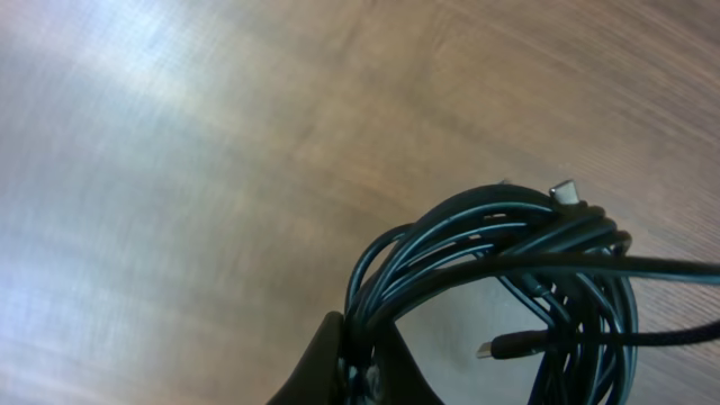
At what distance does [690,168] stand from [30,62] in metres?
0.327

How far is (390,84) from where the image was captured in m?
0.173

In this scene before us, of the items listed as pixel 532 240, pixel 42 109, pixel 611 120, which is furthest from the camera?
pixel 611 120

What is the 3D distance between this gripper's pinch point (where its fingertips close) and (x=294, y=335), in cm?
9.9

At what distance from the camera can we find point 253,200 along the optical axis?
0.172 metres

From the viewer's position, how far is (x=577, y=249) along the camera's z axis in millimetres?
104

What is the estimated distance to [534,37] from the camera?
179mm

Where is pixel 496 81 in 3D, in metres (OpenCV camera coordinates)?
(0.067, -0.060, 0.179)

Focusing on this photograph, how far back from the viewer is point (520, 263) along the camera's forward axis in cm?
9.9

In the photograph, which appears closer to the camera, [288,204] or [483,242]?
[483,242]

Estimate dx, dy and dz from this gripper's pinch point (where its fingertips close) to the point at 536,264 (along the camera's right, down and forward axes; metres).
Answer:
(0.049, -0.017, 0.004)

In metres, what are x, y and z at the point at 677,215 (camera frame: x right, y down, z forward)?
(0.178, 0.007, 0.202)

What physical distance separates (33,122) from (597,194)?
27.3cm

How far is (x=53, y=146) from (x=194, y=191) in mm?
62

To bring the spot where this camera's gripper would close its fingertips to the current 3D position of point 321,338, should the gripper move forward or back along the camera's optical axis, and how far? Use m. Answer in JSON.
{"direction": "back", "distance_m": 0.019}

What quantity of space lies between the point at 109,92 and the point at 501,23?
0.183 metres

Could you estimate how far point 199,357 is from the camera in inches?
7.04

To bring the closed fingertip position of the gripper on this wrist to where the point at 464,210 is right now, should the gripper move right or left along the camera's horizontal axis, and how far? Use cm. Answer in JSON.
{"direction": "right", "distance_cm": 3.1}

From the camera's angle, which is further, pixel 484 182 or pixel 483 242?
pixel 484 182

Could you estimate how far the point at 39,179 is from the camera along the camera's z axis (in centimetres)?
15.9

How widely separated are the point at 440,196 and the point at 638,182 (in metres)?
0.112

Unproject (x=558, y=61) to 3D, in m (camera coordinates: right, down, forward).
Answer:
(0.099, -0.072, 0.182)

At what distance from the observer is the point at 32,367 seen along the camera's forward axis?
170 mm

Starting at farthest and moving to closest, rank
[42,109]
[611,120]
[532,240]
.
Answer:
[611,120] → [42,109] → [532,240]

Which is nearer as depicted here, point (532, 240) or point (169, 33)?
point (532, 240)

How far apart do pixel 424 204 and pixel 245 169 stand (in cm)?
8.8

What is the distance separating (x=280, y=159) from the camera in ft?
0.562
